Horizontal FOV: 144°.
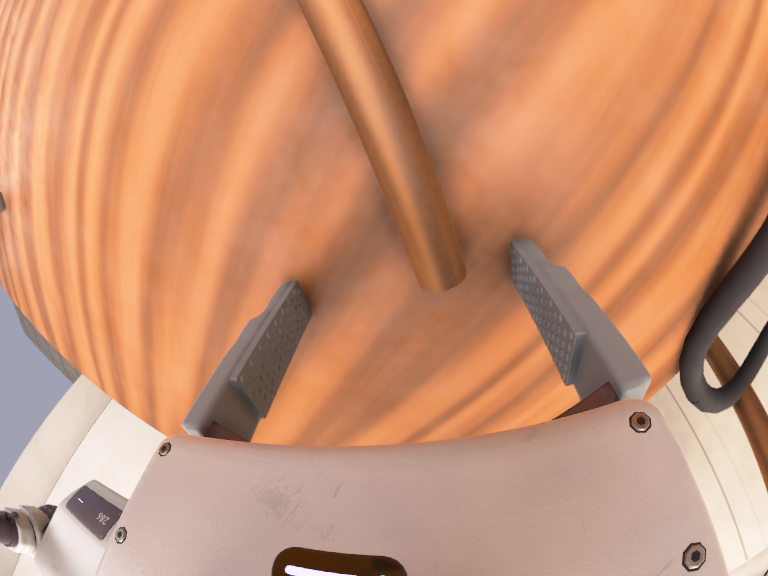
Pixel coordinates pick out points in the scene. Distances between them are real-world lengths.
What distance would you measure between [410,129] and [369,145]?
0.015 m

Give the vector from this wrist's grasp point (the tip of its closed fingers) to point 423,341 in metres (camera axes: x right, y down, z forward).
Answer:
(0.012, 0.033, 0.019)

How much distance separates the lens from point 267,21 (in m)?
0.088

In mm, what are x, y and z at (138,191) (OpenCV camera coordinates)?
(-142, -56, 130)

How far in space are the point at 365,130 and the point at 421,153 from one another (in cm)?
2.1

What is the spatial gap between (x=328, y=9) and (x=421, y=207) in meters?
0.080

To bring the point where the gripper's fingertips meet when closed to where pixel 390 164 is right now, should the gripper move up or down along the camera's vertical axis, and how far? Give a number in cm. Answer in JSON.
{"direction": "up", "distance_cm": 3.9}

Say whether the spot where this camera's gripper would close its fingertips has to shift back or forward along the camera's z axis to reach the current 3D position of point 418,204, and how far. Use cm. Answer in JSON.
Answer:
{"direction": "back", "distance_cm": 4.1}

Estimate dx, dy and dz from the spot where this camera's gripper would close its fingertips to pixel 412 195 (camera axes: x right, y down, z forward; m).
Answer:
(0.000, -0.029, -0.042)

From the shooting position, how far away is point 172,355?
0.196 metres

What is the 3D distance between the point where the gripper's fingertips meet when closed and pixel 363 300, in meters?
0.024

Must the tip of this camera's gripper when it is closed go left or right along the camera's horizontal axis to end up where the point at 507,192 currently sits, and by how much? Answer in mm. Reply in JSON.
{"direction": "right", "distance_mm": 44}

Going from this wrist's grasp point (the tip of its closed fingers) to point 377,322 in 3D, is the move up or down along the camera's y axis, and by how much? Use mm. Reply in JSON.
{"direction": "down", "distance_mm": 22}

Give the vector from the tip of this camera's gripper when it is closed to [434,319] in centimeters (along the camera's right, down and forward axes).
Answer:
(1.7, 2.0, 1.1)

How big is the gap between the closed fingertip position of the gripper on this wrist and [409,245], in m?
0.031

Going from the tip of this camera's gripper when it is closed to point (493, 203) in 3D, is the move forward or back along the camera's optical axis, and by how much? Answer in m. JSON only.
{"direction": "back", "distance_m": 0.022}

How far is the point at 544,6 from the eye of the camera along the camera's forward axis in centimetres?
7.5

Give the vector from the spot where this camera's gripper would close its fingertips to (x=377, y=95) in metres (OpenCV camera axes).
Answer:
(-0.012, -0.060, -0.059)

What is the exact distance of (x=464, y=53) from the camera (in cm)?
9.2

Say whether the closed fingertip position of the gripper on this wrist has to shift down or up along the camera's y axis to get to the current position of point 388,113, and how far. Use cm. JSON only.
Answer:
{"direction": "up", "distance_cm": 5.4}
